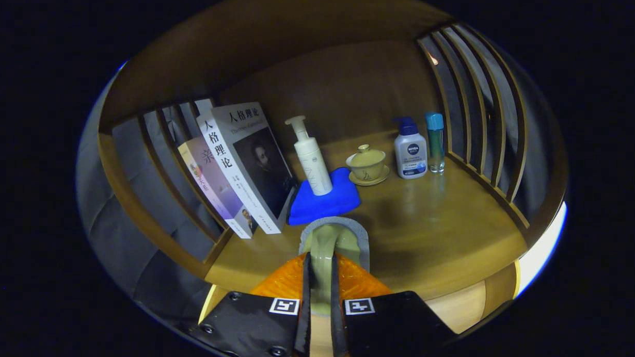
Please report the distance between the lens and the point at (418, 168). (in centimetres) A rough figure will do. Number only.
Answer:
29
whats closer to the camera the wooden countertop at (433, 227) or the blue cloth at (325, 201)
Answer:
wooden countertop
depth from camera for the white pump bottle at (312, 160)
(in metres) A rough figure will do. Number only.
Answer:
0.30
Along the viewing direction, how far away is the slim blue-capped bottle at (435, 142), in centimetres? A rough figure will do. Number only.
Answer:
26
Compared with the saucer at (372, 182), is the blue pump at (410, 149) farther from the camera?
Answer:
no
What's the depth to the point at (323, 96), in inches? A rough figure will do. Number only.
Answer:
13
